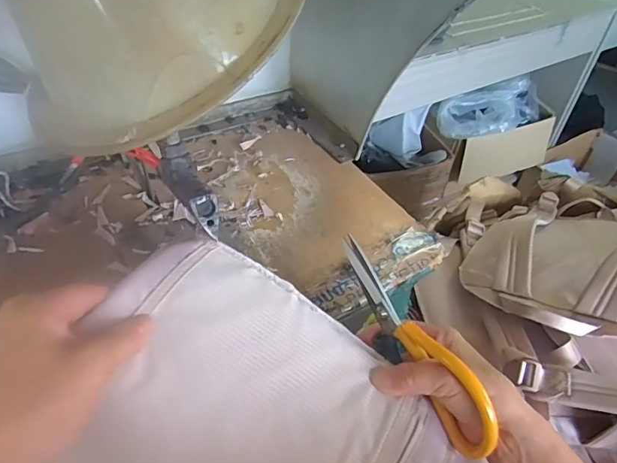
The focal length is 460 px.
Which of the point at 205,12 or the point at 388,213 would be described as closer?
the point at 205,12

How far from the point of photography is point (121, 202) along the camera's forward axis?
1.704 ft

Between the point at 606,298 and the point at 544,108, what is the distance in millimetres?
980

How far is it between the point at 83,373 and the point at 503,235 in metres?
0.612

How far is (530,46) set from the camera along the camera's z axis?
3.606ft

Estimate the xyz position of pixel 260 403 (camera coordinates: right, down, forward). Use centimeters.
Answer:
(-3.0, 11.0, 30.4)

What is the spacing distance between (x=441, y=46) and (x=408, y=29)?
21.99 inches

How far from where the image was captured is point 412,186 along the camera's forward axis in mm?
1118

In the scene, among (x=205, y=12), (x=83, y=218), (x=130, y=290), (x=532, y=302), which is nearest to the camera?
(x=205, y=12)

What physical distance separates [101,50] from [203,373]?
0.646ft

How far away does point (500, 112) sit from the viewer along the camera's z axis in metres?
1.241

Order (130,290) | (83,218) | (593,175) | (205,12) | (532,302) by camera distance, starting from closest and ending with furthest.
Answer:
(205,12) → (130,290) → (83,218) → (532,302) → (593,175)

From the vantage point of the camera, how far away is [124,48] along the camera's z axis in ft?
0.851

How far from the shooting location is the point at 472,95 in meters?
1.201

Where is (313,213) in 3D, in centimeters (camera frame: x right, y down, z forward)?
(0.6, -2.1, 53.0)

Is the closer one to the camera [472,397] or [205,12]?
[205,12]

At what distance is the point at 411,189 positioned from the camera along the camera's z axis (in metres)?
1.125

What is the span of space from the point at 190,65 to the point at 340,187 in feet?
1.039

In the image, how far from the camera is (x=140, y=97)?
27.2 centimetres

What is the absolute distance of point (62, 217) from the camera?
1.633ft

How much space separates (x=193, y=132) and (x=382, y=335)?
15.55 inches

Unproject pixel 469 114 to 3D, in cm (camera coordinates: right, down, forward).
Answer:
(44.9, -32.6, 125.6)

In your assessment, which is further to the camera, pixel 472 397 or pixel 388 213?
pixel 388 213
